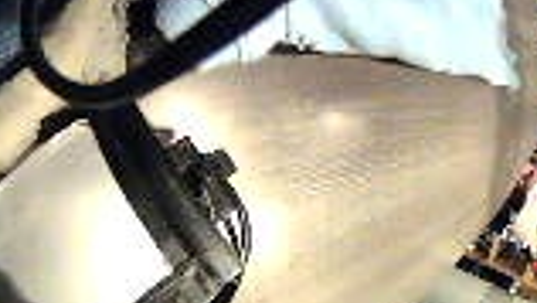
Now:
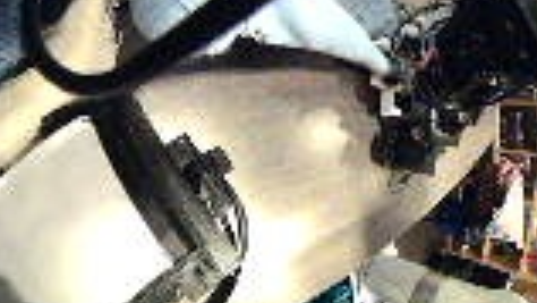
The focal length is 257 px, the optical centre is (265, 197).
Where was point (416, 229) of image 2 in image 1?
hidden
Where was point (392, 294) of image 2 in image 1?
out of view
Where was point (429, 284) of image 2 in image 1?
out of view
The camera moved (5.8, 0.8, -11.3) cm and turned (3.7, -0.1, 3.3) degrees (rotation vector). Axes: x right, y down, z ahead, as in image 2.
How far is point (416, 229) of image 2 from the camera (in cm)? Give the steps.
Match in image 1: hidden, so can't triangulate
Depth by eye ≈ 179.2 cm
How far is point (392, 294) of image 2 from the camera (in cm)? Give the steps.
Match in image 1: out of view, so can't triangulate
Depth by eye ≈ 41.5 cm
